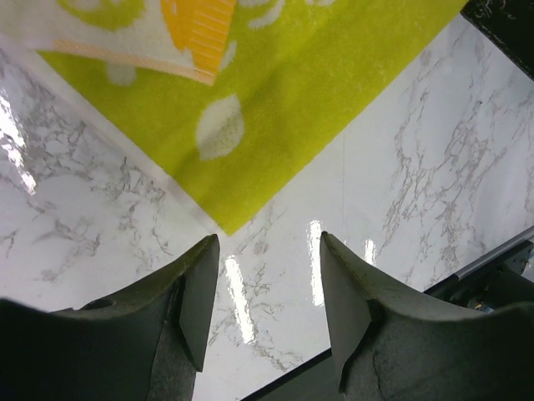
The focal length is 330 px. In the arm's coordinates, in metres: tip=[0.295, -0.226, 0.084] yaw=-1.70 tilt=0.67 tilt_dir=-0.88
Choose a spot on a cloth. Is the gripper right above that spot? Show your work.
Cloth: at (175, 37)
Going straight down, the gripper lands at: (218, 194)
Error right in the image ≈ -0.016 m
Error up in the image ≈ 0.088 m
Image right, in the arm's axes = (cos(yaw), sin(yaw)) = (cos(-1.70), sin(-1.70)) = (-0.129, -0.992)
Image up, in the arm's axes = (-sin(yaw), cos(yaw)) = (0.992, -0.129)
Move = error right × image right + error up × image up = -0.016 × (-0.129, -0.992) + 0.088 × (0.992, -0.129) = (0.089, 0.005) m
Target = tip + move = (0.295, -0.226) + (0.089, 0.005) = (0.384, -0.221) m
Distance to move = √(0.089² + 0.005²) = 0.089 m
Lined up (within 0.02 m)? 0.089 ≥ 0.02, so no
